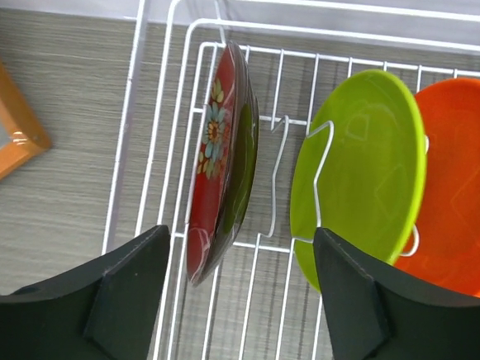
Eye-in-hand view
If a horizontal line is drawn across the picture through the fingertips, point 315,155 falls above it.
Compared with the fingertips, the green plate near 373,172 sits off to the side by 7.7 centimeters right.
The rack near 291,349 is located 19.1 centimeters from the end effector's fingertips.
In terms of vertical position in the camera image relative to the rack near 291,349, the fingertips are further up.
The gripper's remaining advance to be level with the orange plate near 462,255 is 1.3 centimeters.
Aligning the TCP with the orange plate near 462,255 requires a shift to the right.
